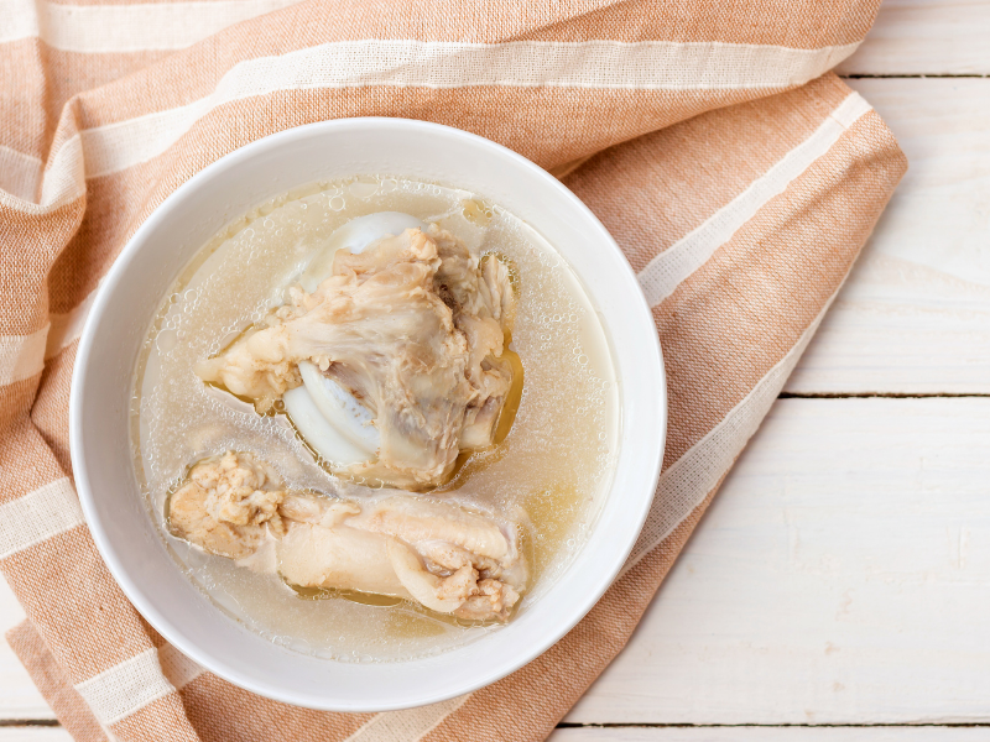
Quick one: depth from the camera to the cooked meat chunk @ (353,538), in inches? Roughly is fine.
12 in
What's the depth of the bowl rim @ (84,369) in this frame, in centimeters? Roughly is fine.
29 cm
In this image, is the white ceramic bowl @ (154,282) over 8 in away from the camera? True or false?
true
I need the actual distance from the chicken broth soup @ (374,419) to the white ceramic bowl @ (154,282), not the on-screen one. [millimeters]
79 mm
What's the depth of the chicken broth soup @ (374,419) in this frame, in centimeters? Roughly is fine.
29 cm
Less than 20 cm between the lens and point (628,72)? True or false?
false
